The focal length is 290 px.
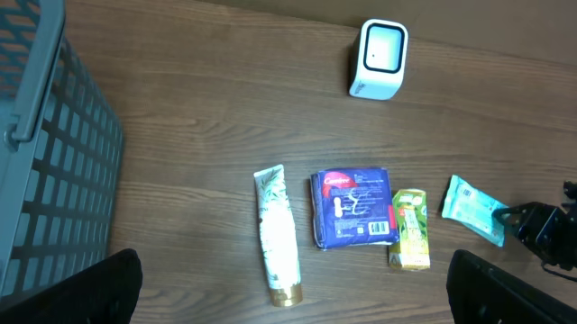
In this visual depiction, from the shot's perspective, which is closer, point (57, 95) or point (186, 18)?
point (57, 95)

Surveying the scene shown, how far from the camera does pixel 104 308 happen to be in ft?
0.26

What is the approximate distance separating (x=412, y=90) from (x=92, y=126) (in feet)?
1.85

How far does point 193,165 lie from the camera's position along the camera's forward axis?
1.631 feet

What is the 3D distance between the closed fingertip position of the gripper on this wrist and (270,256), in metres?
0.36

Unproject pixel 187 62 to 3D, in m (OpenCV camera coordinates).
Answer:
(-0.192, -0.187, 0.541)

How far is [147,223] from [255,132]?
233mm

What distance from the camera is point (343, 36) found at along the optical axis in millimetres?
611

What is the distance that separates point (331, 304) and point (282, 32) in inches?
20.28

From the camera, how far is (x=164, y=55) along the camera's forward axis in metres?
0.54

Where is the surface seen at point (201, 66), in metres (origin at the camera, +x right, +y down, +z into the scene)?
(-0.166, -0.181, 0.544)

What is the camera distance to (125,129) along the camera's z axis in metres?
0.49

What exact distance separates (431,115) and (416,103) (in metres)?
0.04

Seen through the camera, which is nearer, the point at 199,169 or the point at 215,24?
the point at 199,169

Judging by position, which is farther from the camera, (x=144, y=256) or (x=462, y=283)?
(x=144, y=256)

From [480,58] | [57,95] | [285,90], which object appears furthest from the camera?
[480,58]

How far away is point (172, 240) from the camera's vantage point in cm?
46.3

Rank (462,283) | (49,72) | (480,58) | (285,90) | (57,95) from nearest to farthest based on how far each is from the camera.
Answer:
(462,283)
(49,72)
(57,95)
(285,90)
(480,58)

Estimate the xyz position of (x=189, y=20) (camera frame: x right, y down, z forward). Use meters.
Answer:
(-0.195, -0.277, 0.563)

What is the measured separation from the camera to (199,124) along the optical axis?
1.693 feet

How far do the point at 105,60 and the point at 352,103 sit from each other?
0.46 meters

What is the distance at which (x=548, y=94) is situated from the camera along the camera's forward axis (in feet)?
2.16

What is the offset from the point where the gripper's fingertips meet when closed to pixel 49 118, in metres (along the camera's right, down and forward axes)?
(-0.215, -0.074, 0.163)

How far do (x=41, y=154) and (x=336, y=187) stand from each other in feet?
1.20

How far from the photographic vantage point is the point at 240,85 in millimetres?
547

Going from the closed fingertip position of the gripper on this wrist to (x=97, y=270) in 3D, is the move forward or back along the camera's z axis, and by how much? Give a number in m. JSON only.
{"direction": "back", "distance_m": 0.018}

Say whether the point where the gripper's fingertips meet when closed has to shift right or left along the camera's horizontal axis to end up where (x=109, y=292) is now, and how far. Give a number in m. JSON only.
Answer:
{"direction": "left", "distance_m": 0.049}
